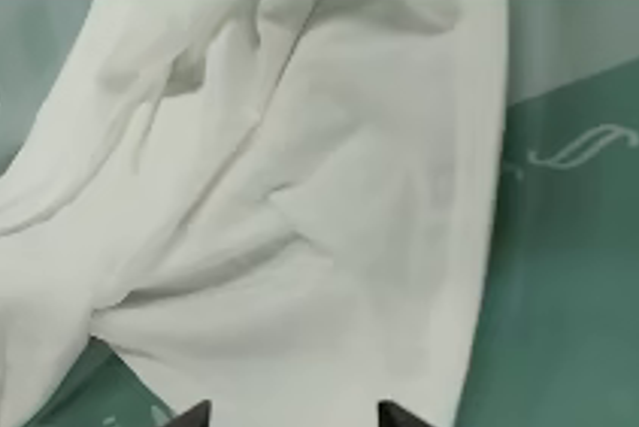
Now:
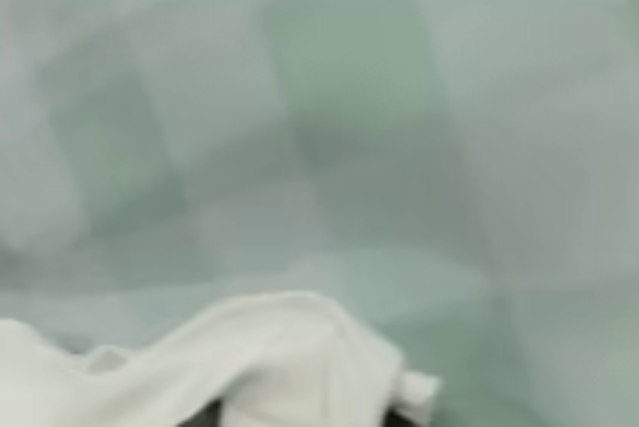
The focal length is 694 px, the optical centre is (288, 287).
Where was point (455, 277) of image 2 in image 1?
out of view
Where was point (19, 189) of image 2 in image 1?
out of view
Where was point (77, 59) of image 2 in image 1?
out of view
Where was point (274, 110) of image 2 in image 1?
out of view
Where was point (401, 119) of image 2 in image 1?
out of view
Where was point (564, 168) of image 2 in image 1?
out of view
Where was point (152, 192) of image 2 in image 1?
out of view
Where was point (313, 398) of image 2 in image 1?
out of view
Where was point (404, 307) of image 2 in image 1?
out of view
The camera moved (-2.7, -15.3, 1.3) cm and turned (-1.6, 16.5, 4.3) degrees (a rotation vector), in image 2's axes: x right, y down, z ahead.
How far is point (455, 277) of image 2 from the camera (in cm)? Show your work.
In image 1: out of view, so can't triangulate
Depth by eye: about 17.0 cm
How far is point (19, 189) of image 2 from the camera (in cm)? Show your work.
In image 1: out of view, so can't triangulate
Depth by eye: about 22.8 cm
